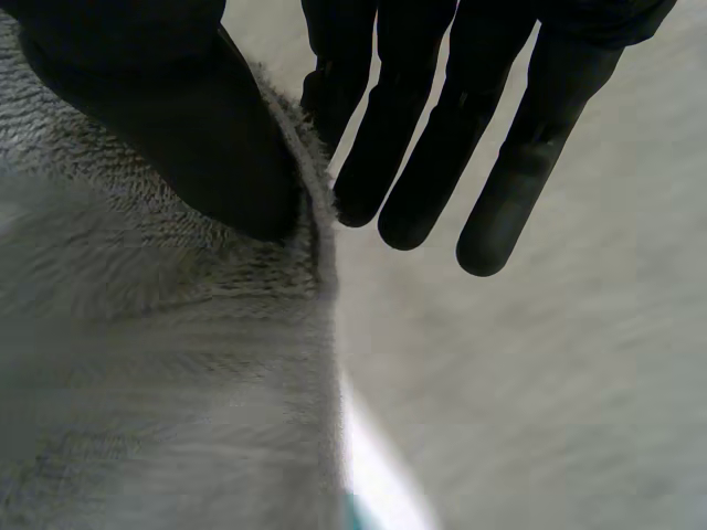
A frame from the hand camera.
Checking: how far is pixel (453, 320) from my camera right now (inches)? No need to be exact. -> about 22 inches
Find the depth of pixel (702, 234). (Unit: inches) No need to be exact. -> about 18 inches
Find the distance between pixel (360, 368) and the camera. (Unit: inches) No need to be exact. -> about 24 inches
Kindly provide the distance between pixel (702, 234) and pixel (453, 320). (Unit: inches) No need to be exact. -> about 11 inches
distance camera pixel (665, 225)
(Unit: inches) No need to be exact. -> about 19 inches
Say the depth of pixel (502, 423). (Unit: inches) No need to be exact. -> about 22 inches
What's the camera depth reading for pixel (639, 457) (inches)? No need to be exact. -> about 20 inches
